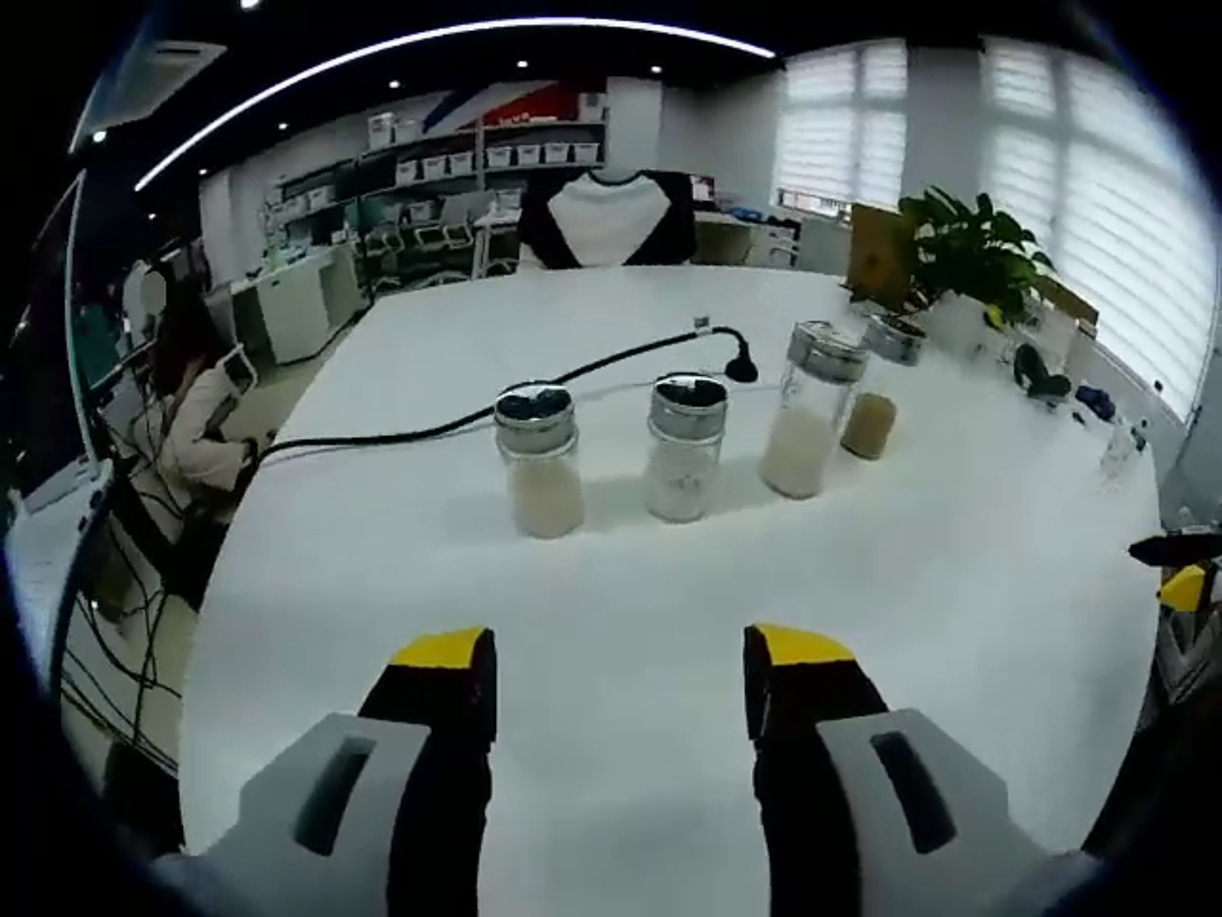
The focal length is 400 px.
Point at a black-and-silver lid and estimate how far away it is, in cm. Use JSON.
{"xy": [690, 402], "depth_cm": 21.2}
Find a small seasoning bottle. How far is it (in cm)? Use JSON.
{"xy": [825, 367], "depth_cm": 21.6}
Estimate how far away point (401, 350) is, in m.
0.488
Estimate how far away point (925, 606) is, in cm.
19.5
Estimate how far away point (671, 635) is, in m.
0.196
